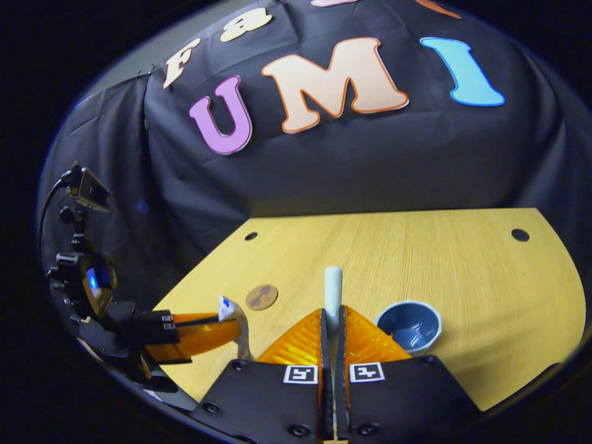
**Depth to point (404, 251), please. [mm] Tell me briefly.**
Along the camera's viewing axis, point (404, 251) is 397 mm out.

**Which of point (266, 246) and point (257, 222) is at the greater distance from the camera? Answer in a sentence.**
Of point (266, 246) and point (257, 222), the more remote from the camera is point (257, 222).

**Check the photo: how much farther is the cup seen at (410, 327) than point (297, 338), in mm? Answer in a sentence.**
The depth offset of the cup seen at (410, 327) relative to point (297, 338) is 108 mm.

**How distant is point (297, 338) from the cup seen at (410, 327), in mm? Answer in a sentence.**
distance from the cup seen at (410, 327) to point (297, 338) is roughly 210 mm

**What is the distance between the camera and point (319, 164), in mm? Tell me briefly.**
Point (319, 164) sits 597 mm from the camera.

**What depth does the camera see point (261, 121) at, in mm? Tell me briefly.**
The range from the camera to point (261, 121) is 570 mm.

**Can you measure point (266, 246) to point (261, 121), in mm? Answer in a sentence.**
The segment joining point (266, 246) and point (261, 121) has a length of 472 mm.

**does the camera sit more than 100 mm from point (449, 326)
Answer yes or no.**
Yes.

